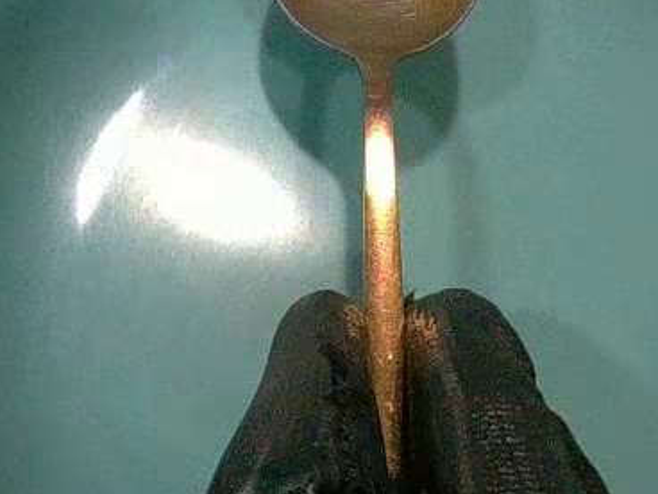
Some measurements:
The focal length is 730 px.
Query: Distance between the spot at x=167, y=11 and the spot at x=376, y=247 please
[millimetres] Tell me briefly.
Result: Somewhere around 58 millimetres.
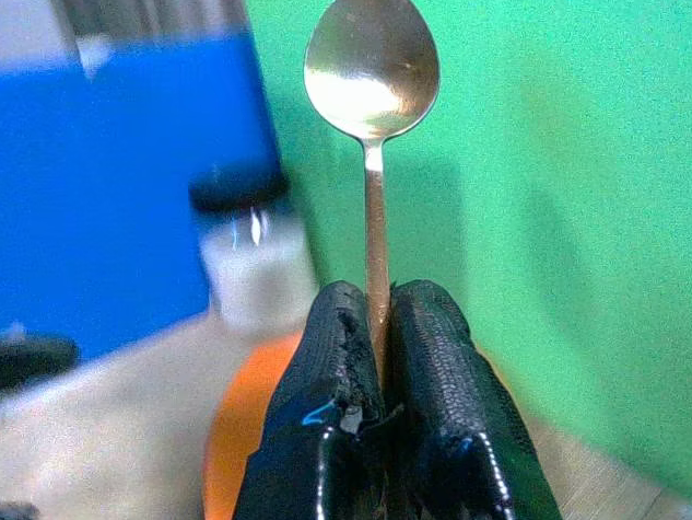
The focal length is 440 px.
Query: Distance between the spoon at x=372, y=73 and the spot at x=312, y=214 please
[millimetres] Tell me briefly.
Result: Somewhere around 321 millimetres.
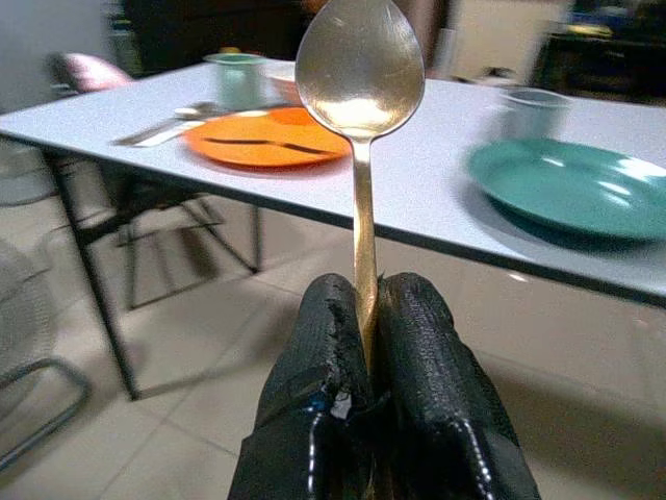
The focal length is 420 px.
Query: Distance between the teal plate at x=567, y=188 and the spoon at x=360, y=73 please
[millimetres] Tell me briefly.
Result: Somewhere around 414 millimetres.
